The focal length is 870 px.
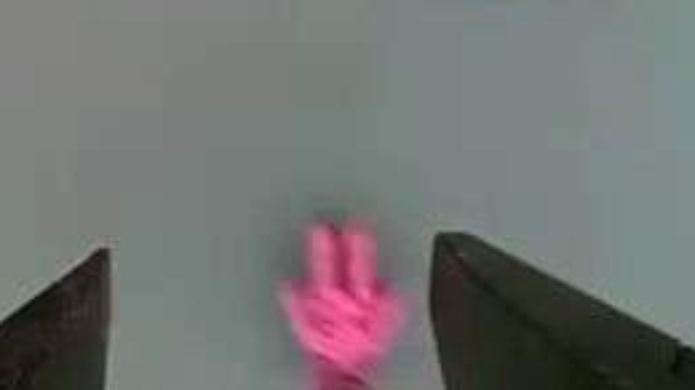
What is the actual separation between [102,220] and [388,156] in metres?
0.054

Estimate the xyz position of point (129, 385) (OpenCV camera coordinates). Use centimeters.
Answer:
(-4.2, 3.7, 16.6)

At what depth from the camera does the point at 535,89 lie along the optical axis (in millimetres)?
160

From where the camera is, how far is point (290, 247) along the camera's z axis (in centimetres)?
16.3

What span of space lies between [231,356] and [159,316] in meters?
0.016

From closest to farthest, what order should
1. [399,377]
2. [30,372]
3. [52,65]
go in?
[30,372] → [52,65] → [399,377]

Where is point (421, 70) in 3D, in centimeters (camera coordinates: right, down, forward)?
(1.2, -2.2, 15.7)

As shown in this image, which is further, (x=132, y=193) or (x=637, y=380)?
(x=132, y=193)

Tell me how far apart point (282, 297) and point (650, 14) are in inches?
3.21

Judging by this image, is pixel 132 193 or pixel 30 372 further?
pixel 132 193

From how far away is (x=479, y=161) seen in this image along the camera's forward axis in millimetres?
162

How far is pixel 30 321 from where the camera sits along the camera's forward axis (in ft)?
0.248

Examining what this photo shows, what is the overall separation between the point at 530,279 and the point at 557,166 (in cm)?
7.2

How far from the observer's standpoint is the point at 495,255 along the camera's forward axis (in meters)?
0.103

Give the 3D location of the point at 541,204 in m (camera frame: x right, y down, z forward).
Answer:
(0.033, 0.001, 0.165)

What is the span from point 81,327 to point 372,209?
8.6cm

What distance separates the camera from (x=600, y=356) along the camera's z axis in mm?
79

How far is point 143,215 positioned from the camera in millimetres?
158

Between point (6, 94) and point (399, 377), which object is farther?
point (399, 377)

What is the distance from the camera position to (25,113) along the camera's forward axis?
151 millimetres

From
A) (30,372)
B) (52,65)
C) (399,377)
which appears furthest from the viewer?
(399,377)

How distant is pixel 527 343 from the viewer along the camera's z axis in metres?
0.085
